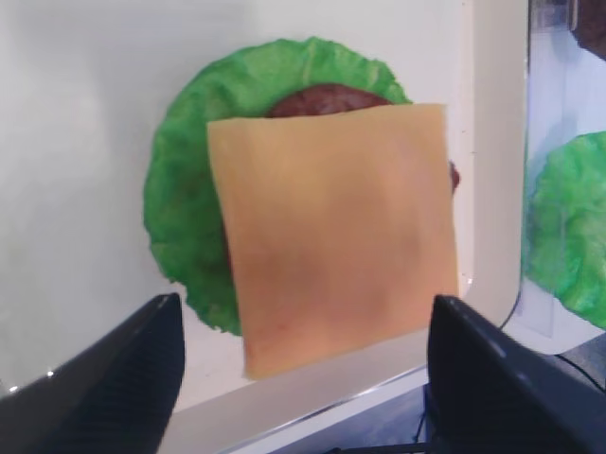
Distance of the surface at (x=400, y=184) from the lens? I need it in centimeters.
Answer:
16.6 cm
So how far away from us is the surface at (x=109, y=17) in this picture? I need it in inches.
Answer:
6.3 in
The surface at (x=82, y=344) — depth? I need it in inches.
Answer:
7.2 in
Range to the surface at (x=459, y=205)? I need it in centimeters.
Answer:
25.2 cm
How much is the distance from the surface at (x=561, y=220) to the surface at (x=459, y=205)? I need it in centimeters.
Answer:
5.6 cm
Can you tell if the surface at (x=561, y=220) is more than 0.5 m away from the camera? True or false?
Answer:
False
